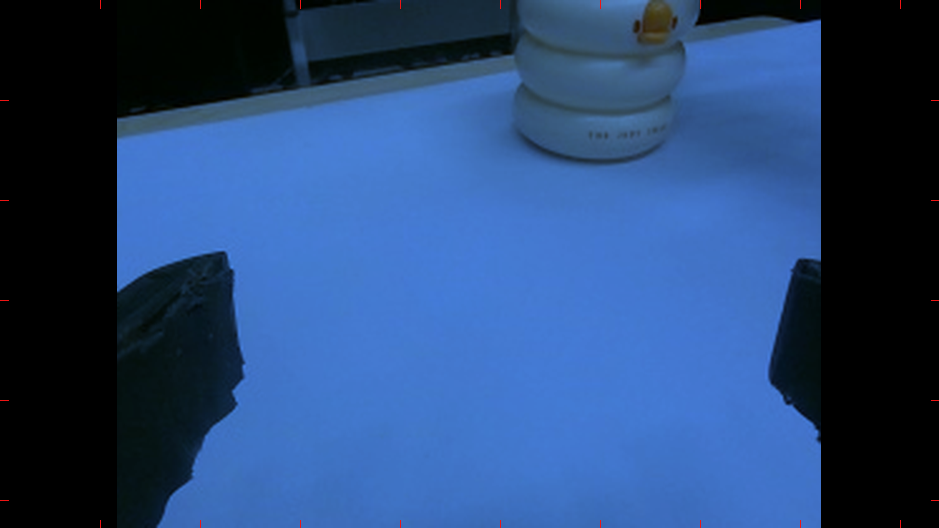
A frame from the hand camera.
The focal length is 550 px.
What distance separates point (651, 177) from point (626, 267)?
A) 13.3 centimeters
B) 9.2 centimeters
B)
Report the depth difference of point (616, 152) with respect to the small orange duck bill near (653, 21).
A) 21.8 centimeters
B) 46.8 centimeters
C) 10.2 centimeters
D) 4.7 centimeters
D)
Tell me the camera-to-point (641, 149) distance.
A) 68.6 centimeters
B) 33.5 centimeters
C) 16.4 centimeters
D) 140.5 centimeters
B)
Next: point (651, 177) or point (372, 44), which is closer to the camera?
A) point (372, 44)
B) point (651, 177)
B)
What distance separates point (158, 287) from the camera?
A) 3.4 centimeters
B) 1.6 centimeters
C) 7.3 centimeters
C)
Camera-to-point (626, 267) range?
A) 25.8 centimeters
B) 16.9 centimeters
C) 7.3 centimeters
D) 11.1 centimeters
A)
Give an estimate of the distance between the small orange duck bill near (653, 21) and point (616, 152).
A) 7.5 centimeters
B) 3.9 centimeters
A)
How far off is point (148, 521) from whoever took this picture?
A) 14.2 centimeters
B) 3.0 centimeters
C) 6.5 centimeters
C)
